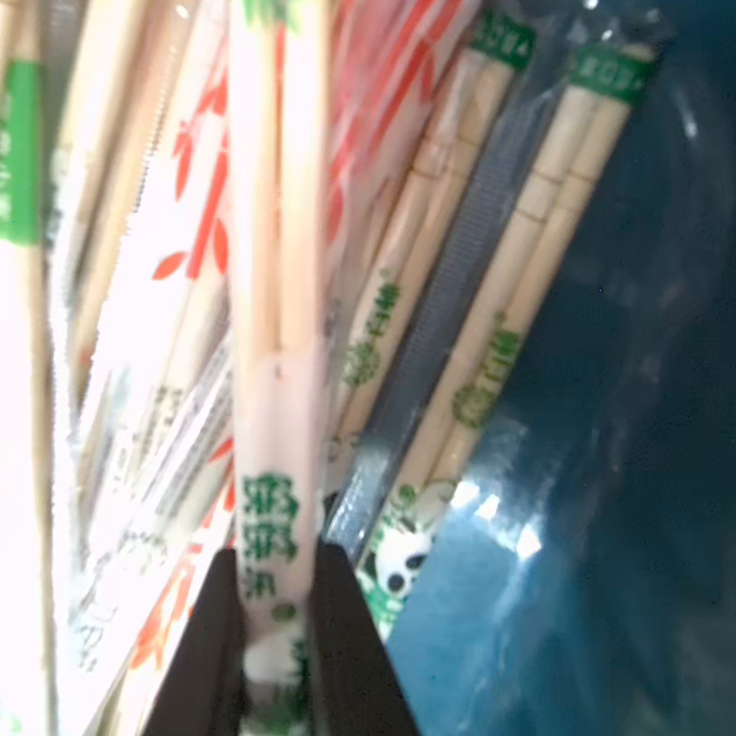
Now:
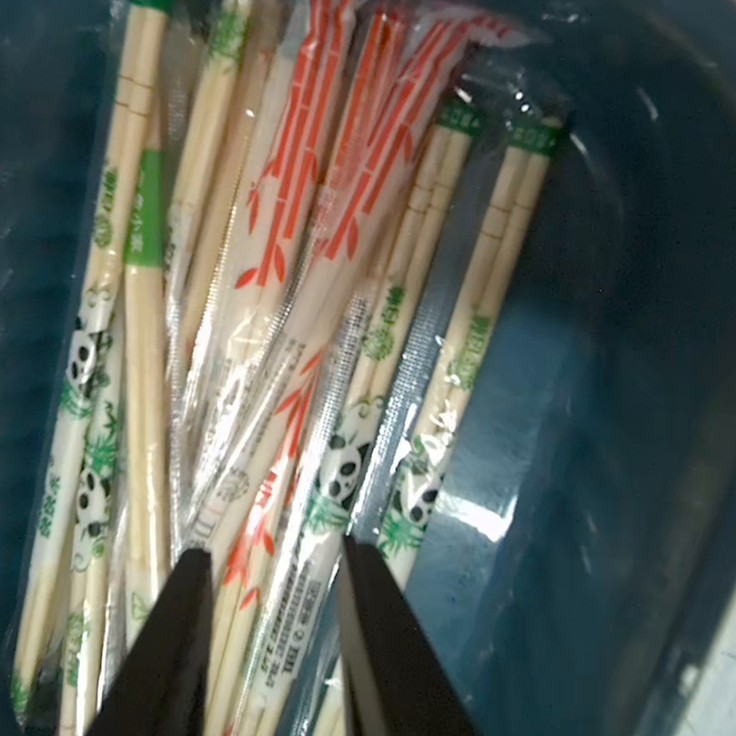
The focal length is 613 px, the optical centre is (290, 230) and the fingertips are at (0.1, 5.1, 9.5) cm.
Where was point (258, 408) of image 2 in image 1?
[182, 453]
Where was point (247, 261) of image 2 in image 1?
[171, 240]
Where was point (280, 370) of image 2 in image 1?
[217, 403]
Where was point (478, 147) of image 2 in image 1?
[522, 86]
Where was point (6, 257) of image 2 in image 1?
out of view
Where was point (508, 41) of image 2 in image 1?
out of view
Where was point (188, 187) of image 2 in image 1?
[82, 125]
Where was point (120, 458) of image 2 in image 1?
out of view
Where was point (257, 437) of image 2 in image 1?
[180, 493]
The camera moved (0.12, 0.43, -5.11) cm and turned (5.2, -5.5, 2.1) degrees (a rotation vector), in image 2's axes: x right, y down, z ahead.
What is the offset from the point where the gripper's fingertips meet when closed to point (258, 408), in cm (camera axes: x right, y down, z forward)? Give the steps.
In image 1: (182, 453)
Lens distortion: small
Corrected for the turn = (182, 453) rotated by (-5.2, 5.5, -2.1) degrees = (248, 518)
Shift in y = 518 - 408 = 110 px
Pixels from centre = 518 - 230 = 288 px
Depth = (focal length · move down - pixels from centre · move ahead) / shift = (613 · 0.43 - 288 · (-5.11)) / 110 = (263.59 - (-1471.68)) / 110 = 1735.27 / 110 = 15.8 cm
Right of the camera ≈ -0.8 cm
Down from the camera ≈ 4.2 cm
From the fingertips = (right, down, depth) - fingertips = (-0.8, 4.2, 15.8) - (0.1, 5.1, 9.5) = (-0.9, -0.9, 6.3) cm
Between the fingers? no
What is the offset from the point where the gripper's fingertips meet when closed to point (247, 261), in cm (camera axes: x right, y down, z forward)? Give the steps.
In image 1: (171, 240)
Lens distortion: small
Corrected for the turn = (171, 240) rotated by (-5.2, 5.5, -2.1) degrees = (232, 299)
Shift in y = 299 - 261 = 38 px
Pixels from centre = 299 - 230 = 69 px
Depth = (focal length · move down - pixels from centre · move ahead) / shift = (613 · 0.43 - 69 · (-5.11)) / 38 = (263.59 - (-352.59)) / 38 = 616.18 / 38 = 16.2 cm
Right of the camera = (x - centre x) · depth / focal length = (247 - 290) · 16.2 / 613 = -1.1 cm
Down from the camera = (y - centre y) · depth / focal length = (261 - 230) · 16.2 / 613 = 0.8 cm
From the fingertips = (right, down, depth) - fingertips = (-1.1, 0.8, 16.2) - (0.1, 5.1, 9.5) = (-1.2, -4.3, 6.7) cm
Between the fingers? no
